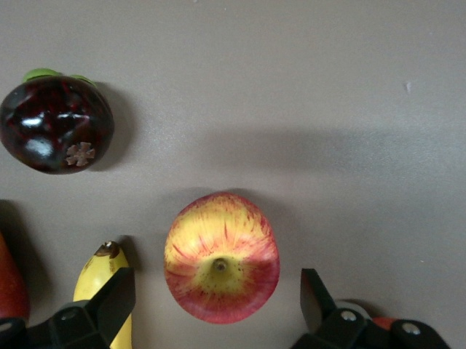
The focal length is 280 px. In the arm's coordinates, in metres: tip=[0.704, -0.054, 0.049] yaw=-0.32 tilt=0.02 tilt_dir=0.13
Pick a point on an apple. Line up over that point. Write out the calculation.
Apple: at (220, 267)
Going straight down, the gripper lands at: (217, 284)
Offset right in the picture ≈ 0.003 m
Offset up in the picture ≈ 0.014 m
Picture right, in the arm's axes = (cos(yaw), sin(yaw)) = (cos(-0.32), sin(-0.32)) = (0.949, -0.315)
Picture up, in the arm's axes = (-sin(yaw), cos(yaw)) = (0.315, 0.949)
Move = offset right * picture right + offset up * picture up = 0.003 * (0.949, -0.315) + 0.014 * (0.315, 0.949) = (0.007, 0.012) m
Goal = tip + move = (0.704, -0.054) + (0.007, 0.012) = (0.711, -0.042) m
Distance to move = sqrt(0.007^2 + 0.012^2) = 0.014 m
Lined up already (within 0.02 m)? 0.014 < 0.02, so yes
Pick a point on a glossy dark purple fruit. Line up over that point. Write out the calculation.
Glossy dark purple fruit: at (54, 123)
Going straight down, the gripper lands at: (217, 284)
Offset right in the picture ≈ -0.086 m
Offset up in the picture ≈ 0.095 m
Picture right, in the arm's axes = (cos(yaw), sin(yaw)) = (cos(-0.32), sin(-0.32)) = (0.949, -0.315)
Picture up, in the arm's axes = (-sin(yaw), cos(yaw)) = (0.315, 0.949)
Move = offset right * picture right + offset up * picture up = -0.086 * (0.949, -0.315) + 0.095 * (0.315, 0.949) = (-0.052, 0.117) m
Goal = tip + move = (0.704, -0.054) + (-0.052, 0.117) = (0.652, 0.063) m
Distance to move = sqrt((-0.052)^2 + 0.117^2) = 0.128 m
Lined up already (within 0.02 m)? 0.128 >= 0.02, so no
